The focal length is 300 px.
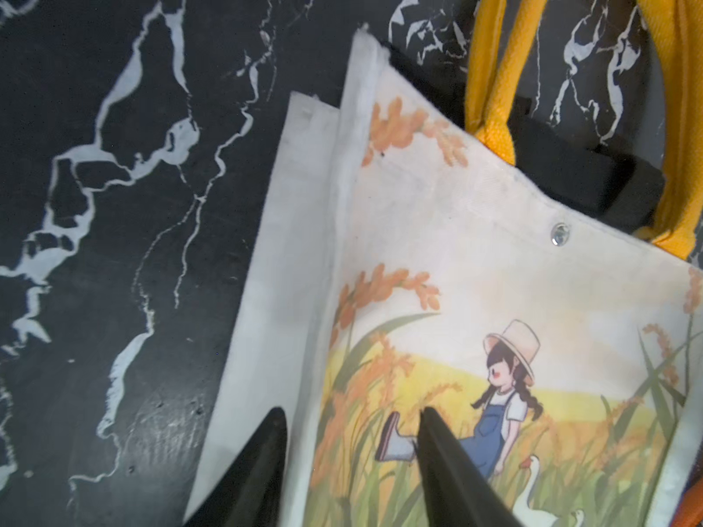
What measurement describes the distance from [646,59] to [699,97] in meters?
0.050

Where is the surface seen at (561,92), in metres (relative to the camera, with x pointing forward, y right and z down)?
(0.181, 0.132, -0.101)

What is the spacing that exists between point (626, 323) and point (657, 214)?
65 millimetres

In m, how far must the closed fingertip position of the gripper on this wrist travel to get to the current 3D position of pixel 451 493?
0.036

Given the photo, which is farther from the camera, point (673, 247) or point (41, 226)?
point (673, 247)

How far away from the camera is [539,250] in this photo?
0.154 metres

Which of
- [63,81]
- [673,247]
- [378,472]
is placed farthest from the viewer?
[673,247]

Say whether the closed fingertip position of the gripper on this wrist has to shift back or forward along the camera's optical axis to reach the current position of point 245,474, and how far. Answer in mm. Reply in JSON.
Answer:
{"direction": "back", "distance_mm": 29}

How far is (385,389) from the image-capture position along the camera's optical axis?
14.1 cm

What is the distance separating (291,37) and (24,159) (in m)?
0.117

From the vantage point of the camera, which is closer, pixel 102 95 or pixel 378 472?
pixel 102 95

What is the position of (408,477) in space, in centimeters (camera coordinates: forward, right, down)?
(15.4, 2.9, 10.3)

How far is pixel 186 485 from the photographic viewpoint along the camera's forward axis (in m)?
0.149

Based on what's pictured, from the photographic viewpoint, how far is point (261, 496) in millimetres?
71

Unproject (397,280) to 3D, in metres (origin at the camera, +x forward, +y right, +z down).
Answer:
(0.136, 0.021, 0.007)

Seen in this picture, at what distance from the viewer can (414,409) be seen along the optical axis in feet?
0.484

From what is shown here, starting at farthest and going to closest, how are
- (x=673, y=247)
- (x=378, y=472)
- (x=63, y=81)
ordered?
(x=673, y=247) > (x=378, y=472) > (x=63, y=81)

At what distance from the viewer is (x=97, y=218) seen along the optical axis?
0.403ft

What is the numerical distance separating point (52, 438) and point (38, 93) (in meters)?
0.133

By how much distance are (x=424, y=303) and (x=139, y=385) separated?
0.136 metres

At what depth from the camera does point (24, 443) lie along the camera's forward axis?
12.7 cm

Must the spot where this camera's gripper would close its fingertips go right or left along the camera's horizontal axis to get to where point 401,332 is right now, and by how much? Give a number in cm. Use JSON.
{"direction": "right", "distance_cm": 2.3}

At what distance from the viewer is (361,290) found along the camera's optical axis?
0.133 metres

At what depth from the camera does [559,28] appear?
17.4 centimetres

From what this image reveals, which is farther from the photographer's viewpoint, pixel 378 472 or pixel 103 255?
pixel 378 472

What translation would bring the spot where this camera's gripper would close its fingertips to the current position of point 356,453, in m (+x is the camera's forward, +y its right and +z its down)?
(0.045, 0.001, 0.036)

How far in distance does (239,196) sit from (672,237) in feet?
0.789
